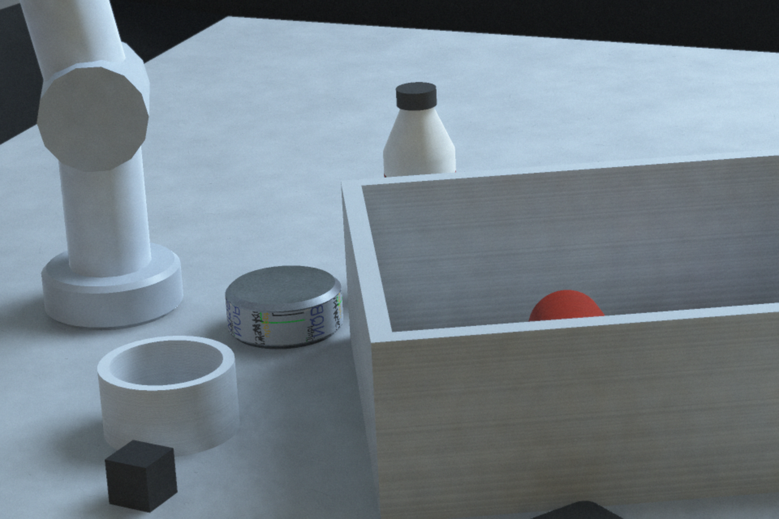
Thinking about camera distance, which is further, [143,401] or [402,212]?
[402,212]

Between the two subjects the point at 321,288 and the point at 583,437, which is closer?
the point at 583,437

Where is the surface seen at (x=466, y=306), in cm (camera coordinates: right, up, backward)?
(5.6, -3.4, -170.8)

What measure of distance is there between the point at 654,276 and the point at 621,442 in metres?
0.30

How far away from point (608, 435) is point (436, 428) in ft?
0.34

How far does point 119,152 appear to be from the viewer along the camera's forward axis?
5.633 feet

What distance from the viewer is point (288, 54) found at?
7.993 ft

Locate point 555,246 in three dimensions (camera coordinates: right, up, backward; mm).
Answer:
(119, 10, -1697)

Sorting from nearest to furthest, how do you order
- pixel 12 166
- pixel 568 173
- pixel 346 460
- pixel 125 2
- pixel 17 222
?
pixel 346 460 < pixel 568 173 < pixel 17 222 < pixel 12 166 < pixel 125 2

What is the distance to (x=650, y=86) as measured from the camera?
2269mm

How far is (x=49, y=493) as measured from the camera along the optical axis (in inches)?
59.31

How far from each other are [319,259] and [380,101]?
422mm

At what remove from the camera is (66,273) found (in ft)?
5.82

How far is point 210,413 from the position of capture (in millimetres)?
1549

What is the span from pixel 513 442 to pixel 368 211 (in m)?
0.30

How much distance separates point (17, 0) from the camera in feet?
18.49

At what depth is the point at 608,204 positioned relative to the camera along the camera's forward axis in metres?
1.69
